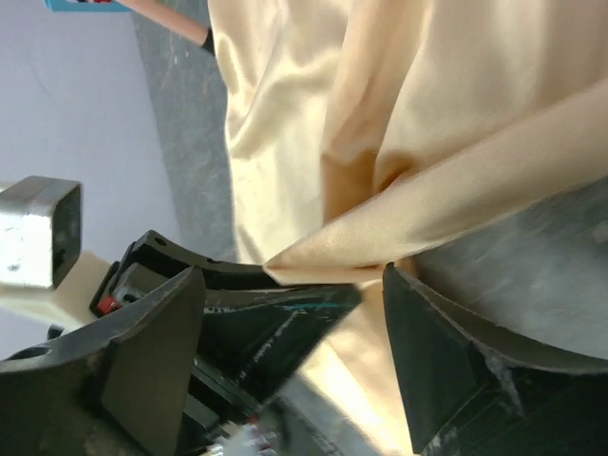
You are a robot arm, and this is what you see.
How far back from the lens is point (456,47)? 16.3 centimeters from the camera.
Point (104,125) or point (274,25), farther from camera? That would be point (104,125).
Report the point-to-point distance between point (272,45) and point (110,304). Somewhere around 20.2 centimeters.
